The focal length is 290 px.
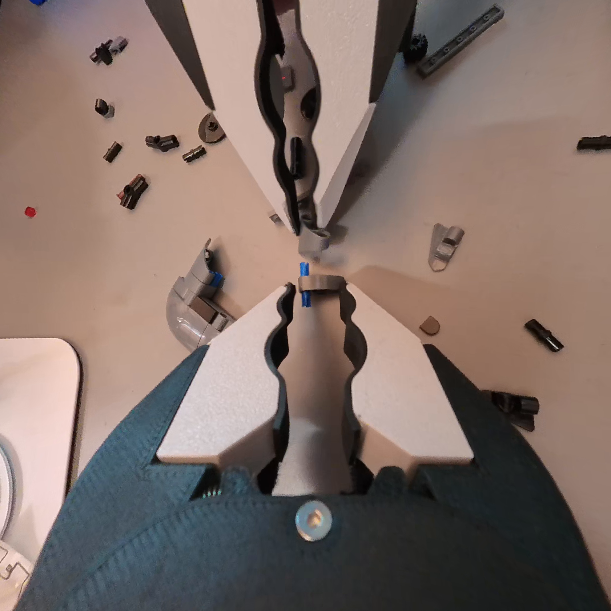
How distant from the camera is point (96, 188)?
0.240m

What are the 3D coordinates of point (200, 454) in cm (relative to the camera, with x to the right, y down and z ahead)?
(-2.3, 3.2, 6.3)

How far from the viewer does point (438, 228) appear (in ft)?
0.490

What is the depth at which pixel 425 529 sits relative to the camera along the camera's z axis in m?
0.046

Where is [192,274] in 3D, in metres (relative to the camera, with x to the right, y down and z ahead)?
(-0.067, -0.017, 0.179)

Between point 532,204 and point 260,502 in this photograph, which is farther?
point 532,204

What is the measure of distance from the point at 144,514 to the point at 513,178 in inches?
7.49

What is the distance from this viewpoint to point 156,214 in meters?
0.216

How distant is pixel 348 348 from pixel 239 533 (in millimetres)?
69

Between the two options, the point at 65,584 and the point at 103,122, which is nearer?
the point at 65,584

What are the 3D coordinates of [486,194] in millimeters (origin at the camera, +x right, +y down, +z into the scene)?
(92, -55, 147)

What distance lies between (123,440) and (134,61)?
308 mm

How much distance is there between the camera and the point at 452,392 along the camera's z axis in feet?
0.246

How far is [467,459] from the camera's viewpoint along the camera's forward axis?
6.0cm

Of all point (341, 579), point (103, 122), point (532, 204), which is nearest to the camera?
point (341, 579)

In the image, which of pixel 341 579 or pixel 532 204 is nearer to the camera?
pixel 341 579

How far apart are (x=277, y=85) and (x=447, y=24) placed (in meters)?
0.110

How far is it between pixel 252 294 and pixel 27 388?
190mm

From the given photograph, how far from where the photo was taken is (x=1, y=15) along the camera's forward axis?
332mm

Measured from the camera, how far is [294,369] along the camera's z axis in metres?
0.163

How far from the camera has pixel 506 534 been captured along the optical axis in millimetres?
48

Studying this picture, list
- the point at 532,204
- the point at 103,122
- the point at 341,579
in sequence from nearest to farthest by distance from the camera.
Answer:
the point at 341,579
the point at 532,204
the point at 103,122

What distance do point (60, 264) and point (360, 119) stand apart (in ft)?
0.815
